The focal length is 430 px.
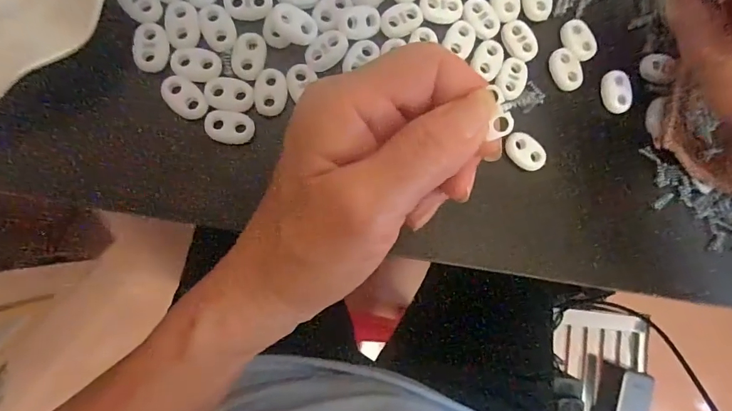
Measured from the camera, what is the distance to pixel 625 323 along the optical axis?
70.0 centimetres

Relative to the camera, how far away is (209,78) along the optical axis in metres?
0.200

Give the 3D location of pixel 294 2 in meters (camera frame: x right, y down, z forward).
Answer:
(-0.035, -0.099, 0.208)

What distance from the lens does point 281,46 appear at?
8.24 inches

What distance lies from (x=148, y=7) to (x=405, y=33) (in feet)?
0.402

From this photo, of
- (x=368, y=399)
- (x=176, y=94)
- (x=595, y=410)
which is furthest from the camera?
(x=595, y=410)

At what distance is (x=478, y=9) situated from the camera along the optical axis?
0.727 feet

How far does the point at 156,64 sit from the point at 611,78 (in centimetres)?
23.1

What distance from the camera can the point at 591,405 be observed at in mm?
678

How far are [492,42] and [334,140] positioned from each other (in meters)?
0.130

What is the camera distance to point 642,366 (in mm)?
702

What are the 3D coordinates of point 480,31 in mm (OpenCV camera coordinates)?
(60, -91, 221)

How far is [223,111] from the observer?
0.655 feet

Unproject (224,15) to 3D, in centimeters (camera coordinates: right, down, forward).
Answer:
(-6.8, -9.1, 20.3)

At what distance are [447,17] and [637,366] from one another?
2.393ft

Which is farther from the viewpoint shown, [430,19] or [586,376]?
[586,376]

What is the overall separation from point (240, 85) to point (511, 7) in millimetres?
146

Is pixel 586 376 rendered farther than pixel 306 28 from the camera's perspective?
Yes

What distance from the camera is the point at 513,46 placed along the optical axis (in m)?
0.223

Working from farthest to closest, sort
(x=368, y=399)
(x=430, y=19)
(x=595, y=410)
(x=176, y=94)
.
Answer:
(x=595, y=410) > (x=368, y=399) > (x=430, y=19) > (x=176, y=94)

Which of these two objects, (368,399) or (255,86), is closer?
(255,86)

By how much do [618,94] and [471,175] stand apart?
0.121 metres

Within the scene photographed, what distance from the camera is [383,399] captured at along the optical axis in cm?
29.1
